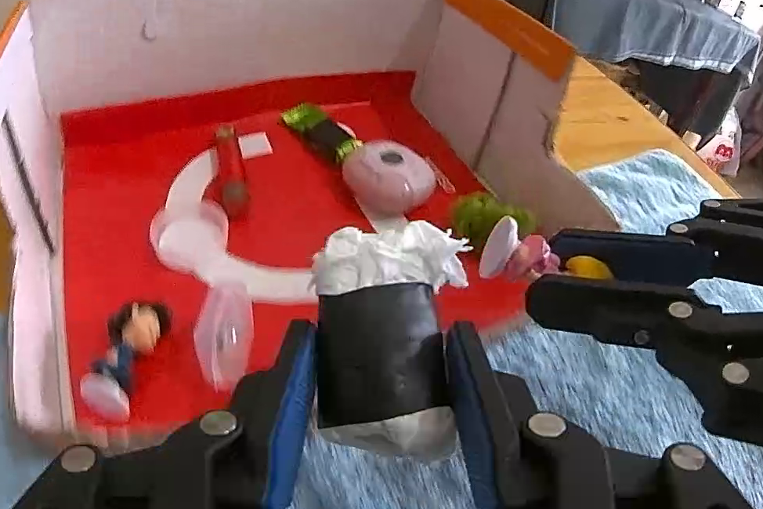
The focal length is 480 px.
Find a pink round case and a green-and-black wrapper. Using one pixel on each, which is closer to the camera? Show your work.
Pink round case: at (388, 173), depth ≈ 26.1 cm
Green-and-black wrapper: at (320, 132), depth ≈ 29.9 cm
Comparison: 26.1 < 29.9
Closer to the camera: pink round case
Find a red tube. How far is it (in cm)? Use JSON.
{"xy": [230, 173], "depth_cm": 25.6}
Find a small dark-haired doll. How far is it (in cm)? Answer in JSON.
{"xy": [130, 347], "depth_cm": 16.6}
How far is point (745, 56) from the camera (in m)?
1.271
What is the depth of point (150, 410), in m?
0.165
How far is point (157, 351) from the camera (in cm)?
18.4
